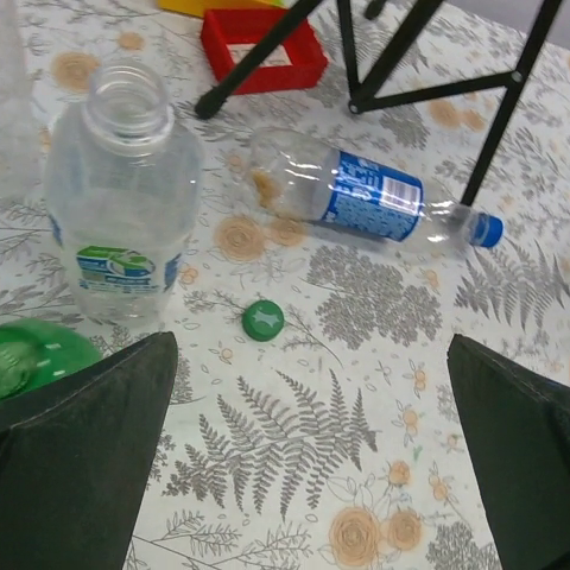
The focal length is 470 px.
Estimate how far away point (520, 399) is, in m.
0.098
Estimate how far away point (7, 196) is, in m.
0.316
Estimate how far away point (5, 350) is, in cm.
15.6
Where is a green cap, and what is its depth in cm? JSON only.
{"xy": [261, 317], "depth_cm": 34.2}
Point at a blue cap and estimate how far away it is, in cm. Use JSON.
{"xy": [488, 228], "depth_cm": 41.1}
